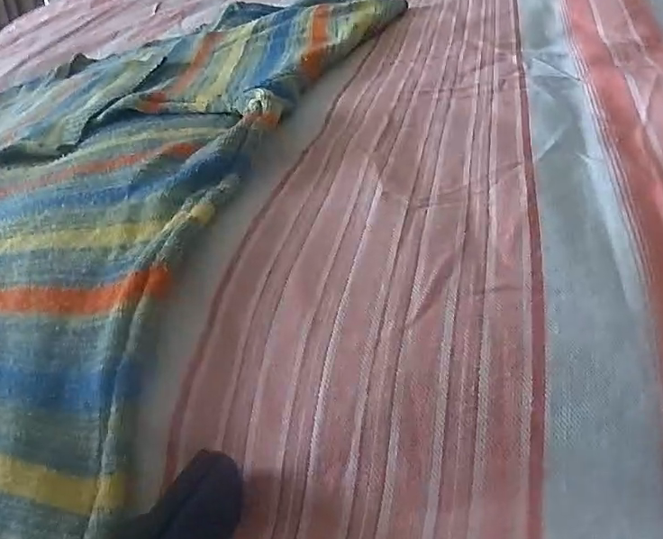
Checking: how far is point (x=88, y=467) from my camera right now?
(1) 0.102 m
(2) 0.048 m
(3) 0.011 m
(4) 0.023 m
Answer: (1) 0.102 m
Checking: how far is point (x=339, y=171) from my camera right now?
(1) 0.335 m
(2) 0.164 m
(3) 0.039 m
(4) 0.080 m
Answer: (2) 0.164 m
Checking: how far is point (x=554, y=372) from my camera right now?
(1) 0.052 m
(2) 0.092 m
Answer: (2) 0.092 m
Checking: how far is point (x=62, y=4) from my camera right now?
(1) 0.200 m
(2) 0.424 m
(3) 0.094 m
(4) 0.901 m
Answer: (4) 0.901 m
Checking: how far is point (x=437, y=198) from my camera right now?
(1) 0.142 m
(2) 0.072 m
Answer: (1) 0.142 m
